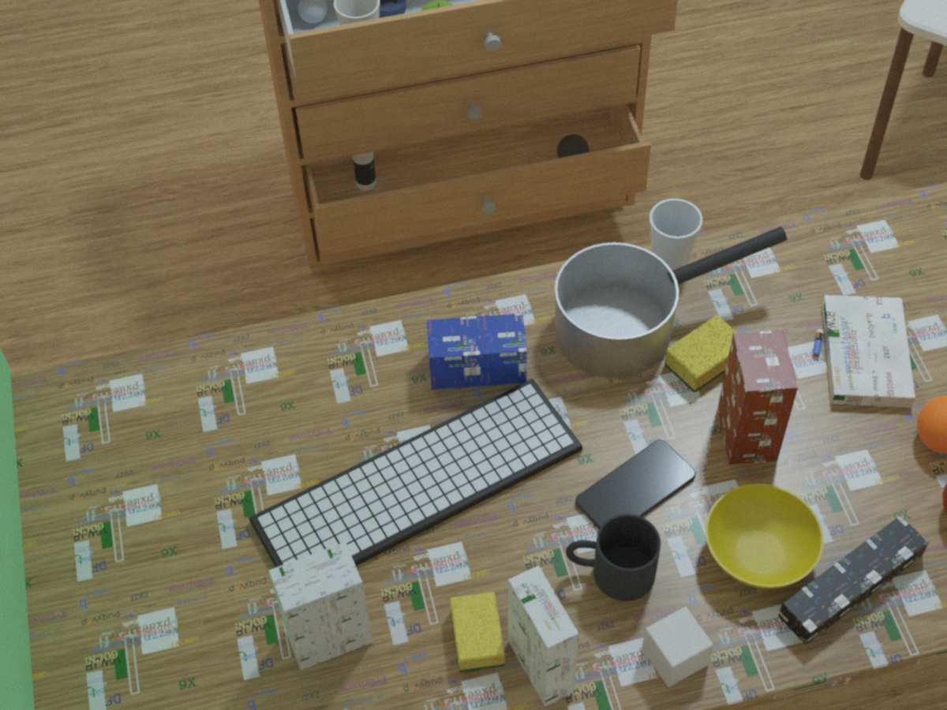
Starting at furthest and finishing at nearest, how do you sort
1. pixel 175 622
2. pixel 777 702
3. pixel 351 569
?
pixel 777 702
pixel 175 622
pixel 351 569

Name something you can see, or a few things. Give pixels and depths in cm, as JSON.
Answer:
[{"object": "mug", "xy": [622, 556], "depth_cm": 186.4}]

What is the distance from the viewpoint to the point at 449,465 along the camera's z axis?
1935mm

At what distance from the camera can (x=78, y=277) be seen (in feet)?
10.242

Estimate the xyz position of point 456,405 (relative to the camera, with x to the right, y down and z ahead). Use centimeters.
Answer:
(-2.3, 6.9, 201.2)

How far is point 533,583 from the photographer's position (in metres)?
1.665

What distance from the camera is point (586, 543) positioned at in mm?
1799

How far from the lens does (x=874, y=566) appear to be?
181.1cm

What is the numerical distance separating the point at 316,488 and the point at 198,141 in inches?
64.49

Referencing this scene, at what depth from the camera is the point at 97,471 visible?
1.960 metres

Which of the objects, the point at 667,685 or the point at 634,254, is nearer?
the point at 667,685

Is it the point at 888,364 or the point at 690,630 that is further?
the point at 888,364

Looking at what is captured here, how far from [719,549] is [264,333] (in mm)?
715

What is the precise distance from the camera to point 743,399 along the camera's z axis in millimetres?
1823

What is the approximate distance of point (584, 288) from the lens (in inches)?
83.23

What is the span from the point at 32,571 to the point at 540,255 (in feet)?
5.017

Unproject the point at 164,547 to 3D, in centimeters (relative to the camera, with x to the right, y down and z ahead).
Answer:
(-40.1, 25.0, 189.0)

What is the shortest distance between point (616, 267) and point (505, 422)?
29.5cm
